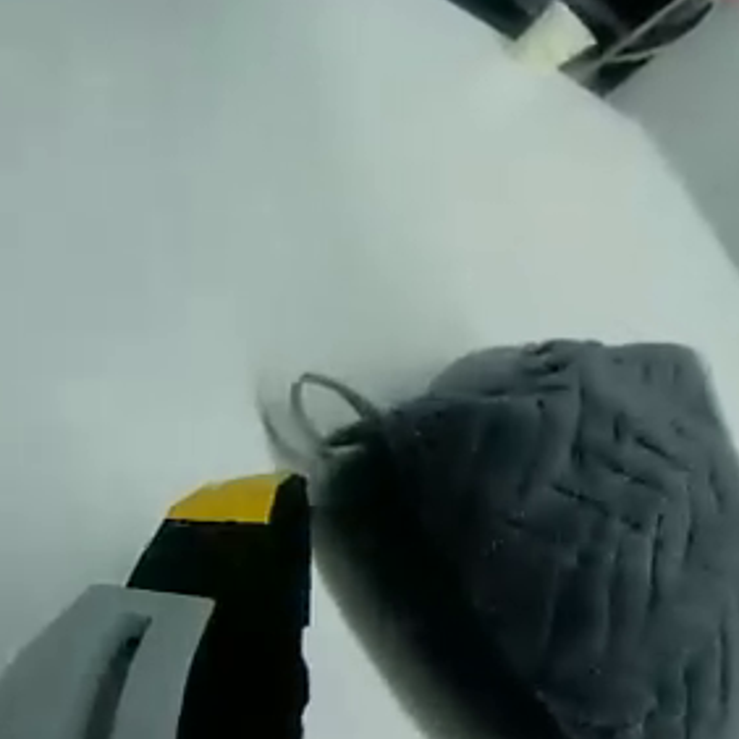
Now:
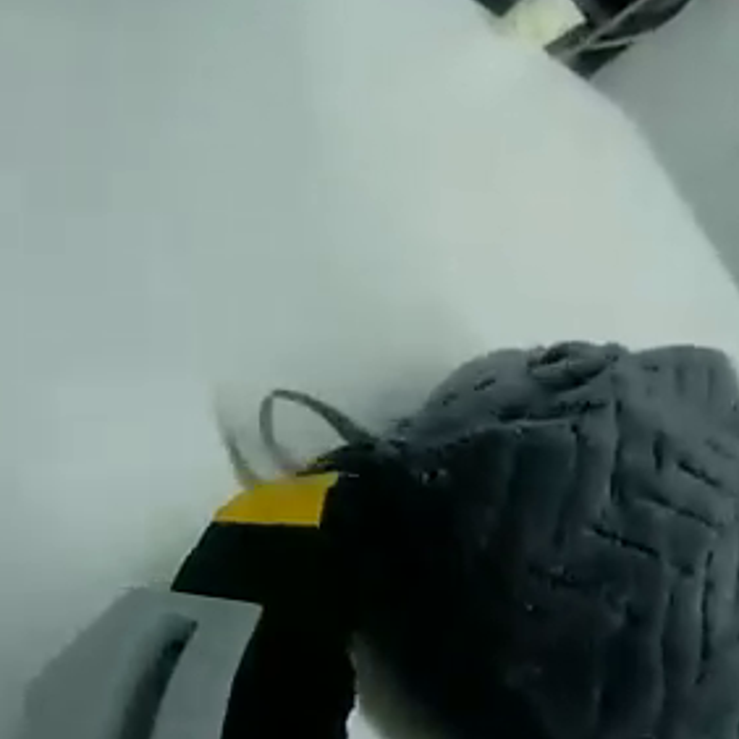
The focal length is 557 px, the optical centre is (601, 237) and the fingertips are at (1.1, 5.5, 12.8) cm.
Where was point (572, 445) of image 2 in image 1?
[536, 417]
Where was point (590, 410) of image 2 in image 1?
[555, 390]
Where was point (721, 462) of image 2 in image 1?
[683, 442]
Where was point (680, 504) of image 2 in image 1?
[633, 472]
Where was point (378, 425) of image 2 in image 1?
[388, 403]
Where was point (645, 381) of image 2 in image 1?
[611, 370]
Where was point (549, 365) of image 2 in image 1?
[535, 357]
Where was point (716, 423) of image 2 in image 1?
[681, 408]
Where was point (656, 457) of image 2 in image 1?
[615, 432]
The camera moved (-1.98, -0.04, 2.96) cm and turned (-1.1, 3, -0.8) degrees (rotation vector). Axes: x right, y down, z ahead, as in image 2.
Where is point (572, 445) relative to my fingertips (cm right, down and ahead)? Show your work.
Same point in image 1: (536, 417)
Lens distortion: small
Corrected for the turn = (536, 417) rotated by (1.1, -3, 0.8) degrees = (504, 405)
Disparity in x = 504 − 572 = -68 px
Pixels from centre = 504 − 601 = -97 px
Depth = (focal length × move right − pixels from centre × move ahead) / disparity = (557 × (-1.98) − (-97) × 2.96) / (-68) = (-1102.86 − (-287.12)) / (-68) = -815.74 / (-68) = 12.0 cm
Right of the camera ≈ -0.7 cm
Down from the camera ≈ 4.7 cm
Offset = (right, down, depth) − fingertips = (-0.7, 4.7, 12.0) − (1.1, 5.5, 12.8) = (-1.8, -0.8, -0.8) cm
Between the fingers? yes
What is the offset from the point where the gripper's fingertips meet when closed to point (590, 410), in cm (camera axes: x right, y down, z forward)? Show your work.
Same point in image 1: (555, 390)
Lens distortion: small
Corrected for the turn = (555, 390) rotated by (1.1, -3, 0.8) degrees = (524, 379)
Disparity in x = 524 − 590 = -66 px
Pixels from centre = 524 − 601 = -77 px
Depth = (focal length × move right − pixels from centre × move ahead) / disparity = (557 × (-1.98) − (-77) × 2.96) / (-66) = (-1102.86 − (-227.92)) / (-66) = -874.94 / (-66) = 13.3 cm
Right of the camera = (x − centre x) × depth / focal length = (590 − 601) × 13.3 / 557 = -0.3 cm
Down from the camera = (y − centre y) × depth / focal length = (410 − 237) × 13.3 / 557 = 4.1 cm
Offset = (right, down, depth) − fingertips = (-0.3, 4.1, 13.3) − (1.1, 5.5, 12.8) = (-1.4, -1.4, 0.5) cm
Between the fingers? maybe
